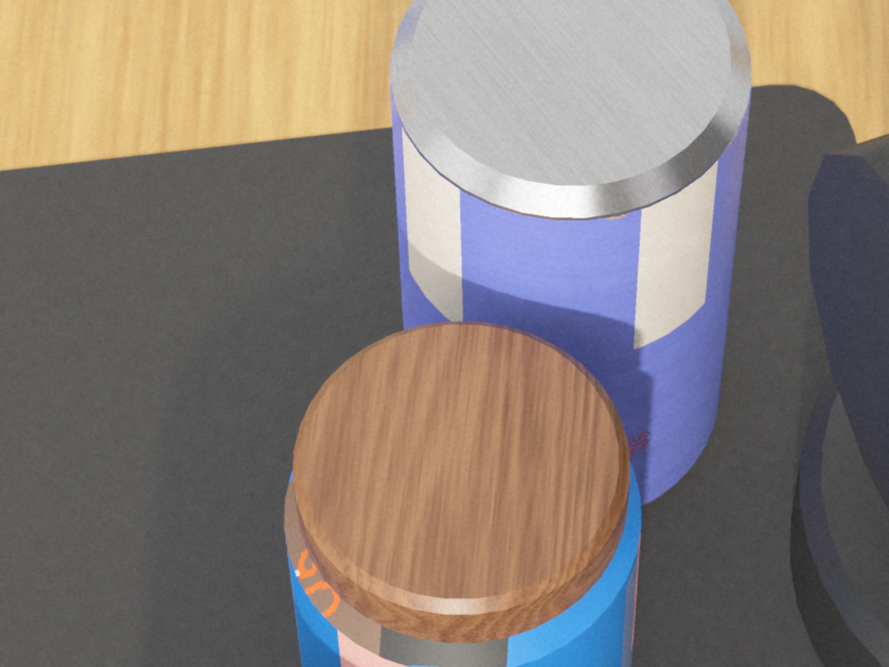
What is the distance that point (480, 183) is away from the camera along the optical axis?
0.574 meters

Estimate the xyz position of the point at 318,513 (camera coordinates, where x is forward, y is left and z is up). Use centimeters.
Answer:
(56.8, 2.2, -3.2)

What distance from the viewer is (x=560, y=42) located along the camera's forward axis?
588 millimetres

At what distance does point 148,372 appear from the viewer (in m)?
0.695

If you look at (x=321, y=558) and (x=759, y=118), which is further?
(x=759, y=118)

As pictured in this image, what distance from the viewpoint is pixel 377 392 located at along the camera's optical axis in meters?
0.581

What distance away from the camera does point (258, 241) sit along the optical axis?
71.3 centimetres

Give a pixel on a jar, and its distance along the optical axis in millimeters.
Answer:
[463, 508], 568 millimeters

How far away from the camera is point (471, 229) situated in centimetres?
58.5

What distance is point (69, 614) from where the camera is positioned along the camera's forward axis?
2.181 ft

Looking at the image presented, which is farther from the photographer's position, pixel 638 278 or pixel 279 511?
pixel 279 511

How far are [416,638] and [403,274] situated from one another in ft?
0.296

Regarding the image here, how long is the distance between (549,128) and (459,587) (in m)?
0.084

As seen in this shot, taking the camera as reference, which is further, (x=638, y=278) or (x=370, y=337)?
(x=370, y=337)

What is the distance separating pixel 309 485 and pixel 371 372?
0.026 meters

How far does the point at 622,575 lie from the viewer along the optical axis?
0.582 meters

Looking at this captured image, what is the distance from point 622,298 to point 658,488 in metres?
0.082

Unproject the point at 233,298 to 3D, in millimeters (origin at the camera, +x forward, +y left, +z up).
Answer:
(705, 46, 8)
